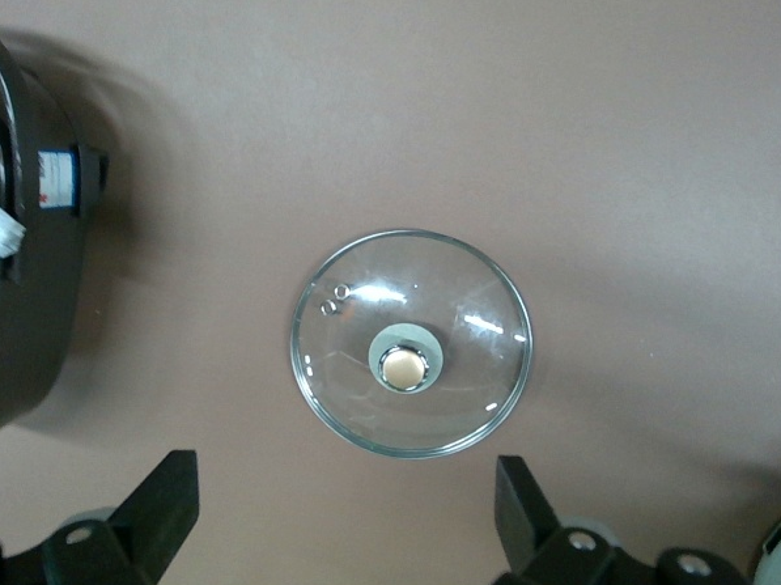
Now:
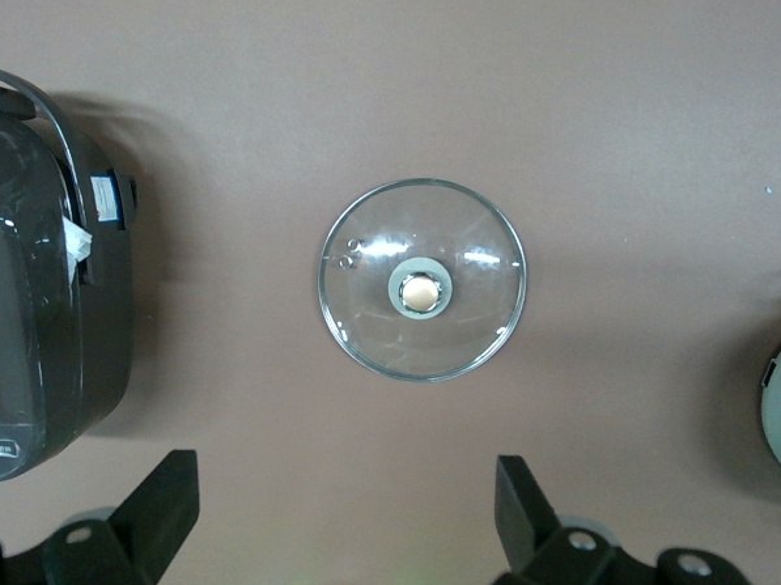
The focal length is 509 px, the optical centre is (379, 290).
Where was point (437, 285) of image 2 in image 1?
[424, 362]
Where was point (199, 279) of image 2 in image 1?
[160, 284]
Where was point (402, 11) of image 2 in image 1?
[459, 33]
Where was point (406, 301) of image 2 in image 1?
[386, 374]
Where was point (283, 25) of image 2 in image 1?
[316, 17]
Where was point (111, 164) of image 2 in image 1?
[78, 137]
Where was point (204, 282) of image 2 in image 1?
[166, 288]
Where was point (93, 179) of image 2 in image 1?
[45, 156]
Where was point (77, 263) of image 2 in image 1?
[0, 259]
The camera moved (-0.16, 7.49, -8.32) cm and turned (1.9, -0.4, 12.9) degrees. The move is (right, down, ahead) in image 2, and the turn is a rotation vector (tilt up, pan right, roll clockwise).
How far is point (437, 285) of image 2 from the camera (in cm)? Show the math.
Match in image 1: (424, 362)
Lens distortion: small
With the camera's turn undone = (424, 362) rotated by (-1.9, 0.4, -12.9) degrees = (445, 367)
Parallax in y = 367 - 285 = 82 px
Pixels from centre = 367 - 290 = 77 px
Depth = (focal length * move down - pixels from centre * move ahead) / parallax = (509 * 7.49 - 77 * (-8.32)) / 82 = (3812.41 - (-640.64)) / 82 = 4453.05 / 82 = 54.3 cm
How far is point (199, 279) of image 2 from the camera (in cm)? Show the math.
Match in image 1: (160, 284)
Lens distortion: small
With the camera's turn undone = (160, 284) rotated by (-1.9, 0.4, -12.9) degrees = (170, 349)
Parallax in y = 349 - 279 = 70 px
Pixels from centre = 349 - 290 = 59 px
Depth = (focal length * move down - pixels from centre * move ahead) / parallax = (509 * 7.49 - 59 * (-8.32)) / 70 = (3812.41 - (-490.88)) / 70 = 4303.29 / 70 = 61.5 cm
